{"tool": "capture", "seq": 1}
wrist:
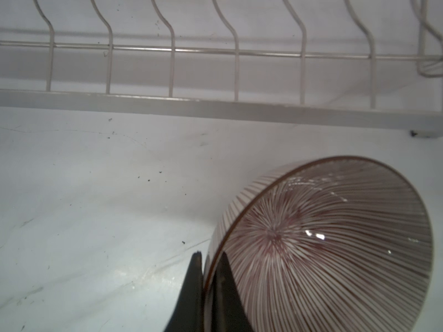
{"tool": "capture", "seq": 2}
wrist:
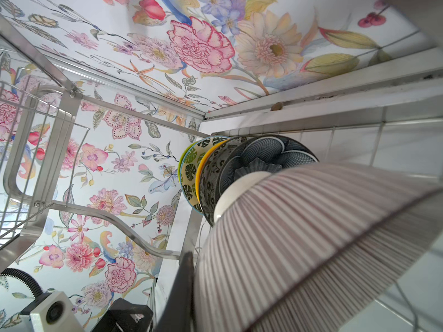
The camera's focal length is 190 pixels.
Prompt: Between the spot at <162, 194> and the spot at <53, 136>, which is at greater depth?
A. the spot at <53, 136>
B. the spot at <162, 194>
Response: B.

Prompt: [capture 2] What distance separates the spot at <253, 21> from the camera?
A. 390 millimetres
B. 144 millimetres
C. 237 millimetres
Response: C.

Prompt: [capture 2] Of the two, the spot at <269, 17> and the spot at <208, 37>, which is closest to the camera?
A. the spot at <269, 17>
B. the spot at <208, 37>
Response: A.

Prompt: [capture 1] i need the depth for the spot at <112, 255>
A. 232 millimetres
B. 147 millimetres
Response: B.

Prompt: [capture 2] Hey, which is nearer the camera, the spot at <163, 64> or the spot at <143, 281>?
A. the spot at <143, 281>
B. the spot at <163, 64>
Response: B.

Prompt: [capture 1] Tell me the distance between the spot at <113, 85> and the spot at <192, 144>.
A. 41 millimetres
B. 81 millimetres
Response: B.

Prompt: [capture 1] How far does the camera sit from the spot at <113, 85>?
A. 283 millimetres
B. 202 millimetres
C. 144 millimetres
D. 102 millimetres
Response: C.

